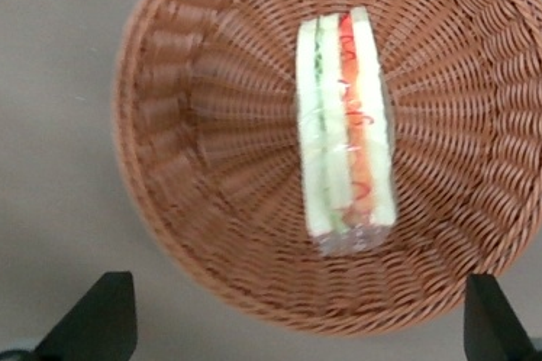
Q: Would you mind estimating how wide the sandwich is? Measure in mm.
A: ~50 mm
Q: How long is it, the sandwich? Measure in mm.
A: ~141 mm
